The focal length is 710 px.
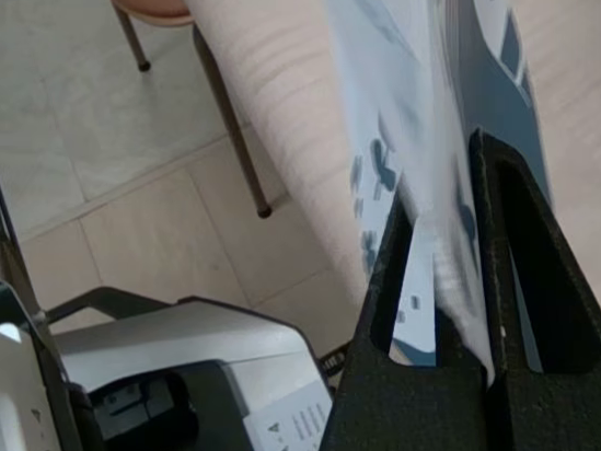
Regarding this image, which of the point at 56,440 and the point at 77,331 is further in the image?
the point at 77,331

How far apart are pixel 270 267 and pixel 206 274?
11.0 centimetres

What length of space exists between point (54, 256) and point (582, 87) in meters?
1.116

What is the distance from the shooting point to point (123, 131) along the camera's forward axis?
4.494 ft

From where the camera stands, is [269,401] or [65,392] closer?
[65,392]

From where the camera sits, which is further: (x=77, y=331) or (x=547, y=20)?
(x=77, y=331)

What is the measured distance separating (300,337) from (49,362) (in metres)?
0.359

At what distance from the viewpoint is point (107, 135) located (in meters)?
1.376

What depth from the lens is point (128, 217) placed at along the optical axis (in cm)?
129.2

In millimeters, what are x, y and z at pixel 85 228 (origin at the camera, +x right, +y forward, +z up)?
(-367, 1305, -1)

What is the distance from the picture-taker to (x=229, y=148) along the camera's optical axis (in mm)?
1299

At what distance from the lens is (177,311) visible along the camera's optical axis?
913 millimetres

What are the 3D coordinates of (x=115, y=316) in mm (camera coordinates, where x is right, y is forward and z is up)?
(-227, 944, -113)

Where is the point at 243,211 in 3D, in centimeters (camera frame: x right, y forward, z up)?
(-9.1, 124.1, 2.7)

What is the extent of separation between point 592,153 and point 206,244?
0.959 m

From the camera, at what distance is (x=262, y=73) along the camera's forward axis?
38.8 cm

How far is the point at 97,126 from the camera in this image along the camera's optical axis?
138.8cm

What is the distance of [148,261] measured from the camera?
4.096ft

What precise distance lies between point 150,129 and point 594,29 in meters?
1.096

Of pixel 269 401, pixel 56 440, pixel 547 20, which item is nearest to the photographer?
pixel 547 20

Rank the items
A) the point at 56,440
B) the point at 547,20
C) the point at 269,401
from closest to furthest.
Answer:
the point at 547,20, the point at 56,440, the point at 269,401

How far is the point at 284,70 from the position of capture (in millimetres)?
383

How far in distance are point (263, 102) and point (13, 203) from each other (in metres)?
1.097
